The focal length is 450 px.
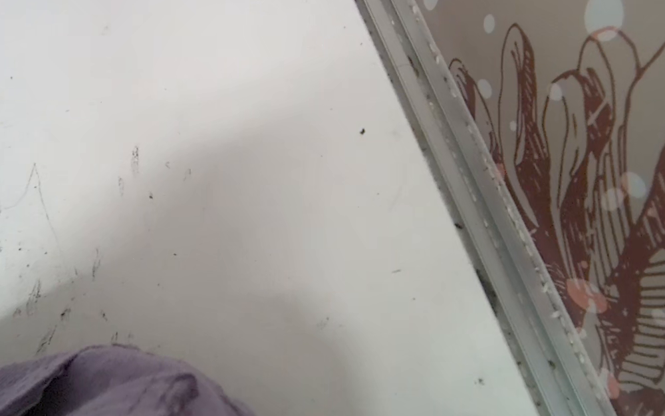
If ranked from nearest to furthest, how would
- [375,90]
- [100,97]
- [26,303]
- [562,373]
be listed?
[26,303]
[100,97]
[375,90]
[562,373]

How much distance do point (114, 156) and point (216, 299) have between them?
0.261 feet

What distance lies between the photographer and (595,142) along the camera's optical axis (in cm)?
23.8

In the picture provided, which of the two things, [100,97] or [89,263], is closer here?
[89,263]

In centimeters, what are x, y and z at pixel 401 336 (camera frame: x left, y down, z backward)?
(-2.9, 5.4, -20.7)

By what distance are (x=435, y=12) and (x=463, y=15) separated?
0.026m

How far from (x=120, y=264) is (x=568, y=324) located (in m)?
0.247

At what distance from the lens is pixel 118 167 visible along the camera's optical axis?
0.195 meters

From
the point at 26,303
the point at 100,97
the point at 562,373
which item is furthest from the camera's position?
the point at 562,373

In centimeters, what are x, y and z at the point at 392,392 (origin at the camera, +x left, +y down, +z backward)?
(-2.4, 7.4, -19.8)

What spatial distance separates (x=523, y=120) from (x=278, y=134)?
0.450 ft

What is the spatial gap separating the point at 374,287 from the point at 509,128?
13.1 cm

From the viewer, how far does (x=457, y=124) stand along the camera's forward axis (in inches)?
12.32

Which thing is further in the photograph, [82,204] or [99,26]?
[99,26]

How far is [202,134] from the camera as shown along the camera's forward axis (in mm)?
211

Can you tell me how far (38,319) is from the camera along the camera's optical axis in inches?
6.48

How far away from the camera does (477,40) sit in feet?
0.949

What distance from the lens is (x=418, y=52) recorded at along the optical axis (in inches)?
12.71

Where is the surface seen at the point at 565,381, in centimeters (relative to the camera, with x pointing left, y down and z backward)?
(-12.6, 9.1, -27.9)

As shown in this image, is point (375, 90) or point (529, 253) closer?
point (375, 90)

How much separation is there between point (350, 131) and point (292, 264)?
0.071m

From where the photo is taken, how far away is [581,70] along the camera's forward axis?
0.771 ft

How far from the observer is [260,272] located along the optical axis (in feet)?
0.650
